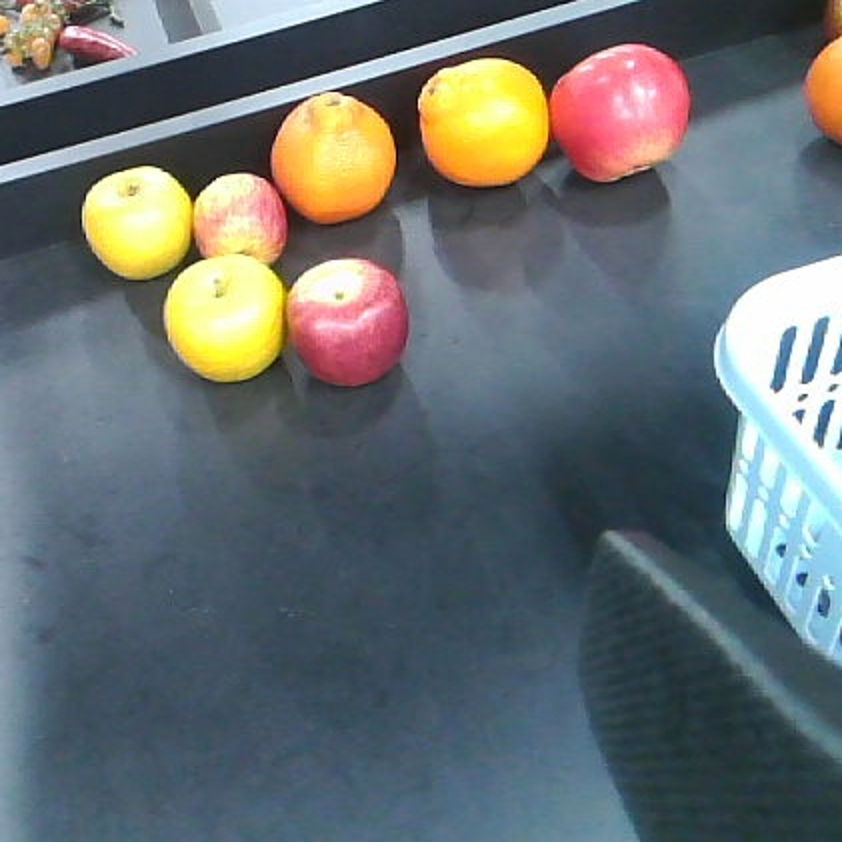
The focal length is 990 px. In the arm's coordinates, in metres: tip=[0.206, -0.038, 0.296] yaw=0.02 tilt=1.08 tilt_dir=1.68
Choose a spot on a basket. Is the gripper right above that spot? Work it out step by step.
Basket: pixel (831, 349)
Spot straight below the gripper: below the picture
Error right in the picture ≈ 0.222 m
Error up in the picture ≈ 0.245 m
Picture right, in the arm's axes = (cos(yaw), sin(yaw)) = (cos(0.02), sin(0.02)) = (1.000, 0.020)
Picture up, in the arm's axes = (-sin(yaw), cos(yaw)) = (-0.020, 1.000)
Move = error right × picture right + error up × picture up = 0.222 × (1.000, 0.020) + 0.245 × (-0.020, 1.000) = (0.217, 0.249) m
Goal = tip + move = (0.206, -0.038) + (0.217, 0.249) = (0.423, 0.211) m
Length of the move = √(0.217² + 0.249²) = 0.330 m
Lined up (within 0.02 m)? 0.330 ≥ 0.02, so no
